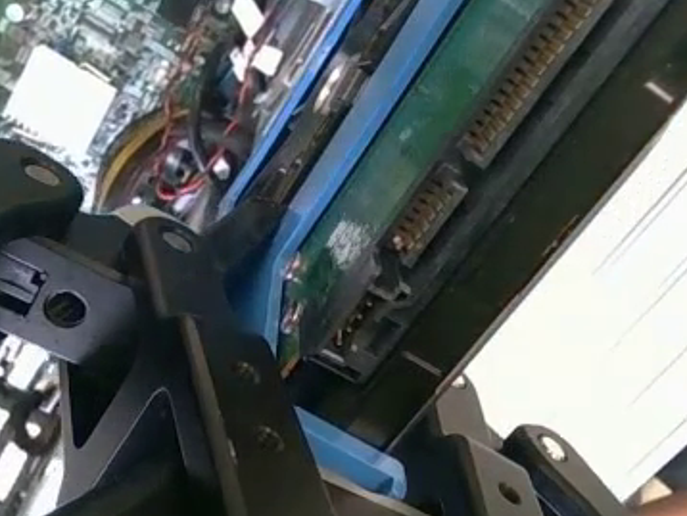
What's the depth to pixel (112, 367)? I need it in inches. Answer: About 4.2 inches.
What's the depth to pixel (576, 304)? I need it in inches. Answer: About 18.4 inches.
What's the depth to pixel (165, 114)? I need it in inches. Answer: About 13.6 inches.
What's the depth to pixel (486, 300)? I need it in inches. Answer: About 4.5 inches.
